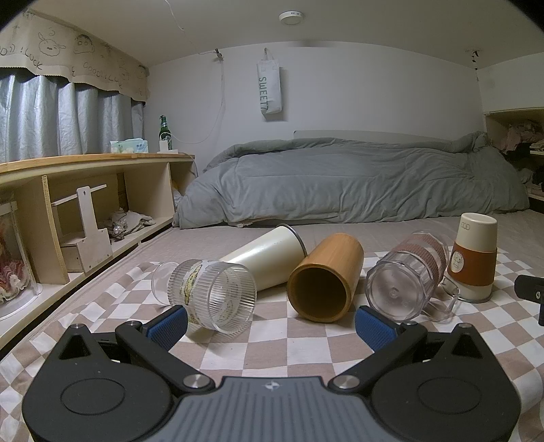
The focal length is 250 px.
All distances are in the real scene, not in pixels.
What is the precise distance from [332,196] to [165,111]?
3.615 ft

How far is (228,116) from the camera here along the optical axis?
126.7 cm

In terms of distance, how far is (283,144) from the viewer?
1.222 metres

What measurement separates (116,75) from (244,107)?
74.9cm

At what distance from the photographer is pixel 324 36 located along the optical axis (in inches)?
40.64

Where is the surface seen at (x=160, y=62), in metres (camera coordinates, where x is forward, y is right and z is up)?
(1.125, -0.686, 1.138)

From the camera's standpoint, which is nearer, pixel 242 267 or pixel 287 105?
pixel 242 267

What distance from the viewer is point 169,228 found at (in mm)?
1035

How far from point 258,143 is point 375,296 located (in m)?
1.139

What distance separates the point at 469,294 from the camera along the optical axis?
0.254 meters

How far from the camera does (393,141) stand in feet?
4.123

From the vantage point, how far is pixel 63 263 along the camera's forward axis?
1.404 ft

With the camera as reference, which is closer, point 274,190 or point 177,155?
point 274,190

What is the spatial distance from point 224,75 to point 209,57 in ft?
0.558

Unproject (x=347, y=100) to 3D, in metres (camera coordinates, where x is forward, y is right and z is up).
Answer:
(1.210, 0.425, 0.831)

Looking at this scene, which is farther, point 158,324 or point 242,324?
point 242,324

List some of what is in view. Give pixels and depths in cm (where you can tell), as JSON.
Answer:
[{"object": "grey duvet", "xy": [339, 179], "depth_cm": 99.8}, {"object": "low wooden shelf", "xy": [148, 195], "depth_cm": 107.0}, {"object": "checkered cloth", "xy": [272, 343], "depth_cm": 24.2}, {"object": "ribbed clear cup", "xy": [214, 295]}, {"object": "bamboo cup", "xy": [326, 278]}, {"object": "cream tumbler", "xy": [264, 254], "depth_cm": 32.8}]

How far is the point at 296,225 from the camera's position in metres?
1.002
